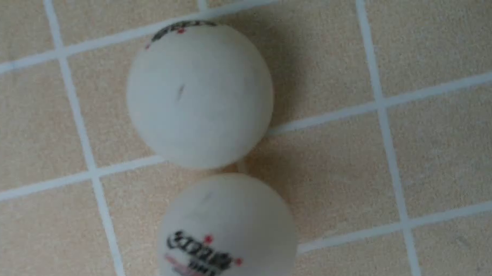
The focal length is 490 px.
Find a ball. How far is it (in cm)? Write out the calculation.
Pixel: (199, 84)
Opposite edges: (200, 21), (200, 168)
Span in the image = 168 - 21 = 147 px
Real span ≈ 3.7 cm
Depth = focal length * real span / span in the image = 490 * 3.7 / 147 = 12.3 cm
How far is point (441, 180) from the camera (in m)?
0.156
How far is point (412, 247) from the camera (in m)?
0.159
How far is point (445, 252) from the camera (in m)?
0.159
